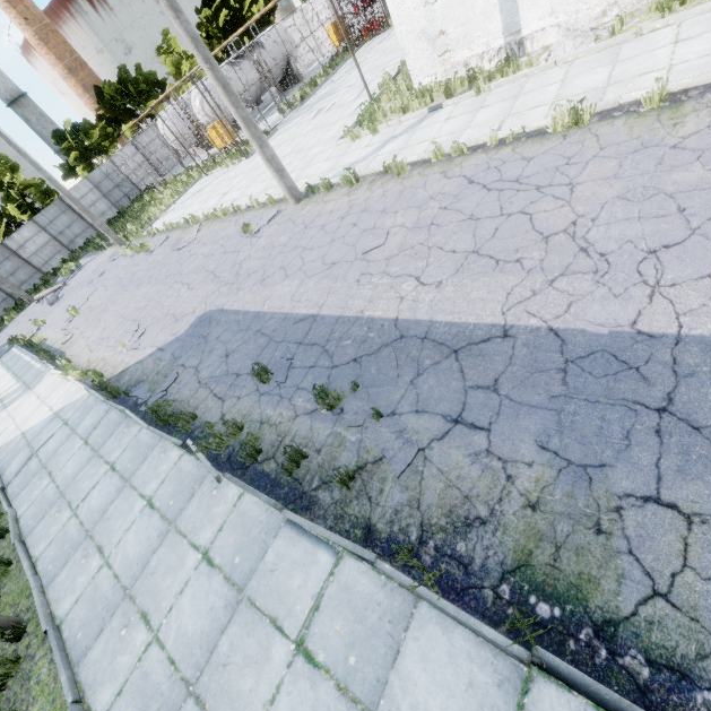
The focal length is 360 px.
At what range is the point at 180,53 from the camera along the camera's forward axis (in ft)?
126

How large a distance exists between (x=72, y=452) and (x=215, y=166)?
2069 cm

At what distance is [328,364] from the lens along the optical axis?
6.28 m

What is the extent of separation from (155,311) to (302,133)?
479 inches

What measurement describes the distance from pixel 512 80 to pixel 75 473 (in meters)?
14.8

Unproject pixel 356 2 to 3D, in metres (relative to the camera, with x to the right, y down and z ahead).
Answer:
(0.09, -26.66, 27.31)

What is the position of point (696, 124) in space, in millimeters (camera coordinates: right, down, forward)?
(5279, -3565, 5613)

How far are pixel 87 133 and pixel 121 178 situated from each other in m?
5.81

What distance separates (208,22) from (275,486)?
5345 centimetres

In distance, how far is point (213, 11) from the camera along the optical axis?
117 feet

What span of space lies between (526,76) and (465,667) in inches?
495

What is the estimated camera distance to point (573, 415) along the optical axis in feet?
12.6

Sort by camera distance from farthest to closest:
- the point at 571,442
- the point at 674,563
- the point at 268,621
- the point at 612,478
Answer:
the point at 268,621 → the point at 571,442 → the point at 612,478 → the point at 674,563

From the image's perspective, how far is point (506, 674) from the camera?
285cm

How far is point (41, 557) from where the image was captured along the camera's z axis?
22.3 feet

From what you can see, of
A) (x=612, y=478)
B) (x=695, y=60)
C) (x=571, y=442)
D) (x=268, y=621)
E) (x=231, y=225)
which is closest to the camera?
(x=612, y=478)

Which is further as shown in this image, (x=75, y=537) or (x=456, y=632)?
(x=75, y=537)

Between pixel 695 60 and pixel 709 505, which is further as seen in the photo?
pixel 695 60

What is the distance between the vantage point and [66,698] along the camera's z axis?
4509 mm

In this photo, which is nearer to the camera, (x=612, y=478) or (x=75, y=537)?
(x=612, y=478)

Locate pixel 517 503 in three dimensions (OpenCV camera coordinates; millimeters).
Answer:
(1604, 1470, 3599)

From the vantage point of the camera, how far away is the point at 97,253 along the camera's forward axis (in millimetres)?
26215

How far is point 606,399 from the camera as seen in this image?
3798mm
